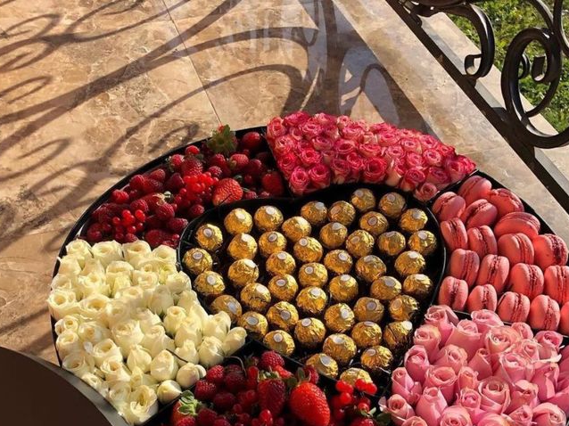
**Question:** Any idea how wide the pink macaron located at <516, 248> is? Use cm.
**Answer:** about 4 centimetres

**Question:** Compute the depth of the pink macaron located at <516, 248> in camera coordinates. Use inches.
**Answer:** about 46 inches

